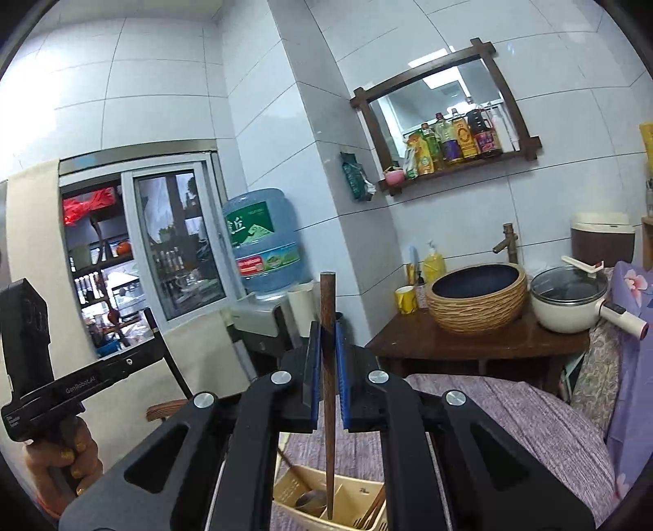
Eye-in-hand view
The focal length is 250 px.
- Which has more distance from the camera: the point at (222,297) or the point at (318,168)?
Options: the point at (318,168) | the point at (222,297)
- the point at (222,297)
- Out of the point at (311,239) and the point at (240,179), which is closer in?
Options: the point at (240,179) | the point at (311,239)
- the point at (311,239)
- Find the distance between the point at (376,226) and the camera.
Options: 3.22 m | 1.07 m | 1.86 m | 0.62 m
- 1.07 m
